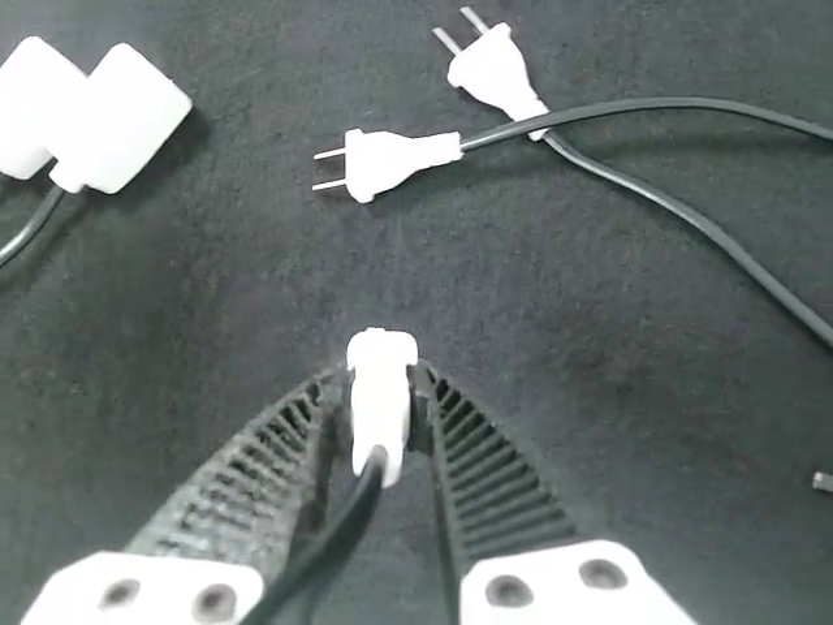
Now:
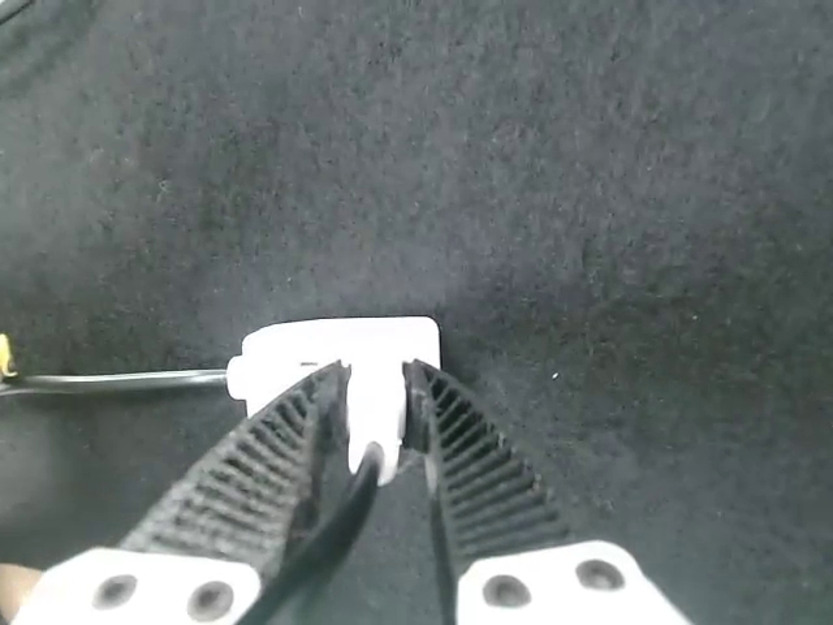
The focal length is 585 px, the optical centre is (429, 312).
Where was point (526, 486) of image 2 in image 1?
on the gripper
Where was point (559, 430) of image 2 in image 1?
[374, 549]
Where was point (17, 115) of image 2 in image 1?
out of view
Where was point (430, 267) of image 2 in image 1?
hidden
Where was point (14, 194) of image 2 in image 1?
out of view
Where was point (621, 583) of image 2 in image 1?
on the gripper
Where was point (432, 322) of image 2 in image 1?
hidden
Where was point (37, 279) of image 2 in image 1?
out of view
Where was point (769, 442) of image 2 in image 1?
hidden
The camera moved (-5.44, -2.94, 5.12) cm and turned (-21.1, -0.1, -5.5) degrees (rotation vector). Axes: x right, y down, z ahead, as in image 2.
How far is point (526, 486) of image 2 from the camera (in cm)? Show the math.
Match in image 1: it moves with the camera, so can't triangulate
Depth by eye ≈ 9.3 cm
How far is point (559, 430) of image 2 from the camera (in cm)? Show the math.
Match in image 1: (374, 549)
Lens distortion: small
With the camera's turn undone = (374, 549) rotated by (21.1, 0.1, 5.5) degrees = (368, 316)
Disparity in x = 368 - 559 = -191 px
Pixels from centre = 368 - 429 = -61 px
Depth = (focal length · move right - pixels from centre · move ahead) / disparity = (585 · (-5.44) - (-61) · 5.12) / (-191) = (-3182.4 - (-312.32)) / (-191) = -2870.08 / (-191) = 15.0 cm
